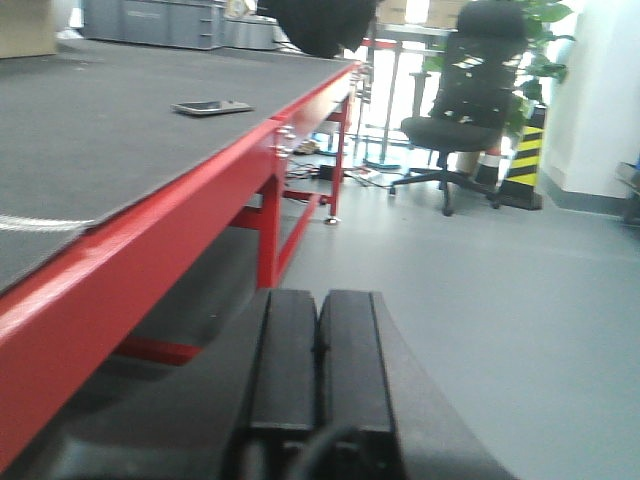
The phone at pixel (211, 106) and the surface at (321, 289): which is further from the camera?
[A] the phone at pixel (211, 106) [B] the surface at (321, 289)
[B]
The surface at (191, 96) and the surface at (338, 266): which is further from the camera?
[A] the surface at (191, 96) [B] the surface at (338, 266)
[B]
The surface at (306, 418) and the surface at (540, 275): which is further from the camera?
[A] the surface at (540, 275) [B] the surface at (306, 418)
[A]
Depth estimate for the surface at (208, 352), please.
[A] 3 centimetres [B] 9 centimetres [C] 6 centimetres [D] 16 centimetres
[B]
